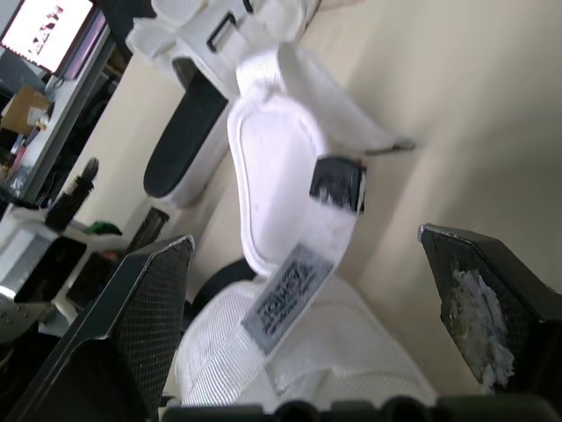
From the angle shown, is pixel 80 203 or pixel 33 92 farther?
pixel 33 92

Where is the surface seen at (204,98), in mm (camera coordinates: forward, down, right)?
(316, -106, -73)

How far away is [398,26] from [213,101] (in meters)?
0.160

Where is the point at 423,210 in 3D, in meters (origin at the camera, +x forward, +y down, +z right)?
(0.165, -0.002, 0.068)

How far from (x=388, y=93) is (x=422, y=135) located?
0.042m

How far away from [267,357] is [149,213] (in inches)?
6.16

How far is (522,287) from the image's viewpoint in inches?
2.51

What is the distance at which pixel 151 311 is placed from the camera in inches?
2.87

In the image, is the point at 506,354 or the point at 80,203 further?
the point at 80,203

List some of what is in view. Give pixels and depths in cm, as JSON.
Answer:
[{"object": "grey label", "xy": [286, 299], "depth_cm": 11.3}]

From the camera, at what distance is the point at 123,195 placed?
0.420 metres

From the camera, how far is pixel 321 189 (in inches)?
4.72

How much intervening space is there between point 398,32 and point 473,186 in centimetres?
12.4

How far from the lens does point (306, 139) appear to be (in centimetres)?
13.2

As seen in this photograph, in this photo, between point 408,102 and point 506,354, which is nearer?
point 506,354

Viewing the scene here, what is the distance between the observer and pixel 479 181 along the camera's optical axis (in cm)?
15.2

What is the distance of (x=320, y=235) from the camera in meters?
0.117

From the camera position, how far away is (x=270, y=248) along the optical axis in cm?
14.3
